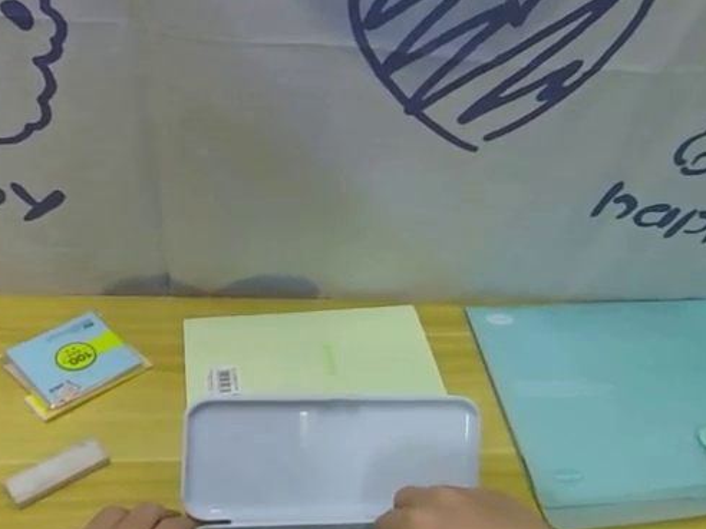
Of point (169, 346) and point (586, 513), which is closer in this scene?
point (586, 513)

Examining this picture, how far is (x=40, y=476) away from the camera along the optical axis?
485 mm

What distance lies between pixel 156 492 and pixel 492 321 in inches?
13.30

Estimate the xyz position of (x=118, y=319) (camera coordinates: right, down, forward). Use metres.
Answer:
(-0.202, 0.052, 0.620)

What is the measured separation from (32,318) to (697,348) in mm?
596

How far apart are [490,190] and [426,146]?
0.254ft

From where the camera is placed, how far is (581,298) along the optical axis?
70.5 cm

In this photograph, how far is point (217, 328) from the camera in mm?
623

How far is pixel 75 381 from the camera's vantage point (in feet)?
1.82

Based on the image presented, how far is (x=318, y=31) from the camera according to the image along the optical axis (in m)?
0.45

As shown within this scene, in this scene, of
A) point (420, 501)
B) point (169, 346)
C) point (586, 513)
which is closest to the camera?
point (420, 501)

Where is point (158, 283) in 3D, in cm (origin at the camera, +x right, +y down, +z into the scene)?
(-17.3, 1.9, 64.3)

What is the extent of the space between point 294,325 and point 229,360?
71 millimetres

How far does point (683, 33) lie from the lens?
0.46 metres

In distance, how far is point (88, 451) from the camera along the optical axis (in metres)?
0.51

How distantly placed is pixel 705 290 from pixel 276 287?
1.406 ft

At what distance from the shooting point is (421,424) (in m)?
0.50

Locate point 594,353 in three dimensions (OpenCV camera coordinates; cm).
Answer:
(21.7, 8.9, 64.9)

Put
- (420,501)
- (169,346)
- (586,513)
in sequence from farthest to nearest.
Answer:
(169,346) > (586,513) > (420,501)

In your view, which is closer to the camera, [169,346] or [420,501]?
[420,501]

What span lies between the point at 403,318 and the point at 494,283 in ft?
0.30

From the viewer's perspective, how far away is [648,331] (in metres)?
0.68
